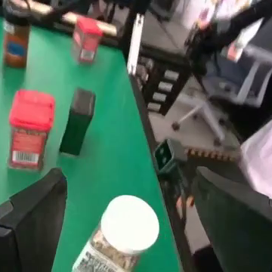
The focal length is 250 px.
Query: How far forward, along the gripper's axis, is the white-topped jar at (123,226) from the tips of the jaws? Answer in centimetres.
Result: 5.5
